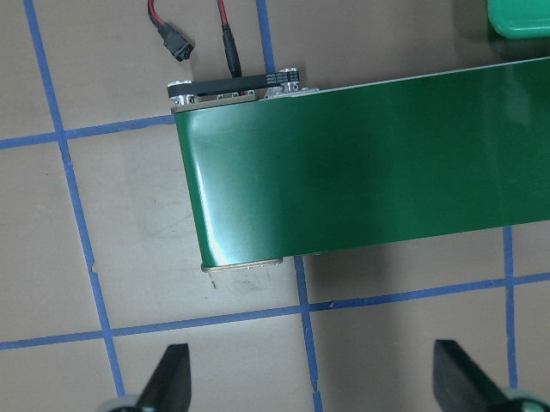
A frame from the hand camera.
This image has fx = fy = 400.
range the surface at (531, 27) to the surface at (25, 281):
61.5 cm
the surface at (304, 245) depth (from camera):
38.3 cm
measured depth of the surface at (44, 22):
41.6 cm
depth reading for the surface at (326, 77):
42.4 cm
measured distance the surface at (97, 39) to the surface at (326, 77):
24.5 cm
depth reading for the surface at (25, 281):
47.1 cm
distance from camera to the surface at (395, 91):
35.9 cm
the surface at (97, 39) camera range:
41.9 cm
